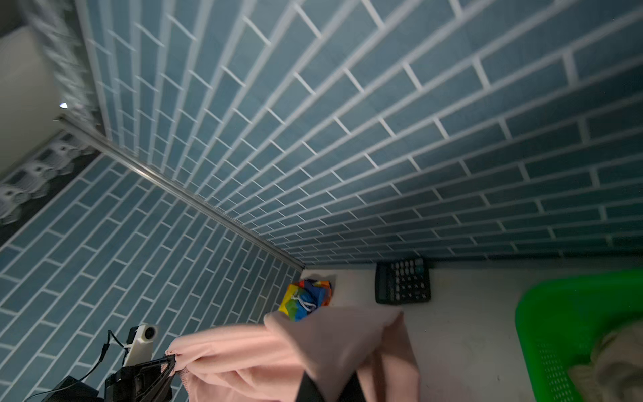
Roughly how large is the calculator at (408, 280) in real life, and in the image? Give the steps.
Physical span ≈ 15.2 cm
Edges: (374, 283), (429, 279)
Span in the image = √((429 - 374)² + (283 - 279)²) = 55 px
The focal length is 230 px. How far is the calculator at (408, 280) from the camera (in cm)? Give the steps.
Depth = focal length · physical span / span in the image = 230 · 15.2 / 55 = 63.6 cm
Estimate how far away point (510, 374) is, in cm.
40.1
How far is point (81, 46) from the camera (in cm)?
40.4
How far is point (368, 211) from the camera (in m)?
0.553
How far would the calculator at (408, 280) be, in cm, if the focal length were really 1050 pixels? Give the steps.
Depth = focal length · physical span / span in the image = 1050 · 15.2 / 55 = 290.2 cm
